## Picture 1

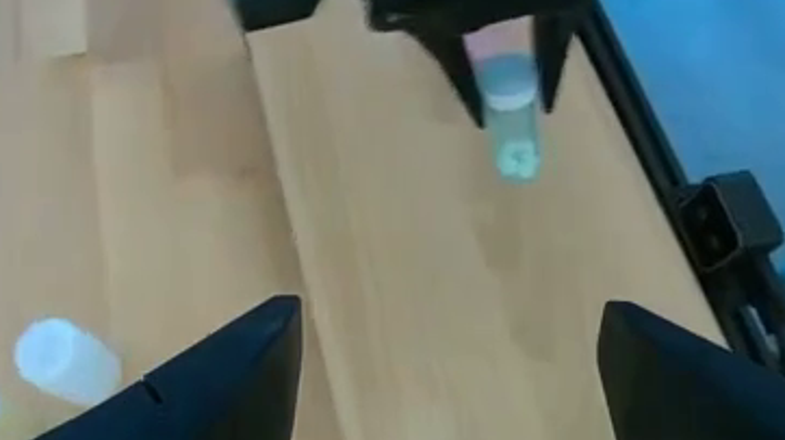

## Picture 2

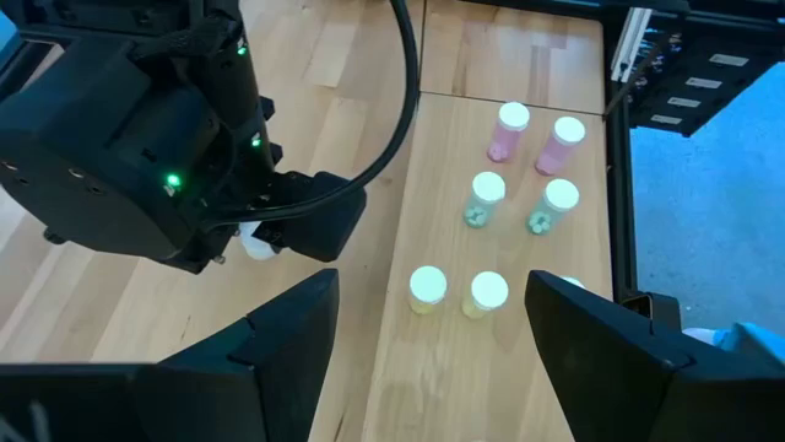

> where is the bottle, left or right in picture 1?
Right.
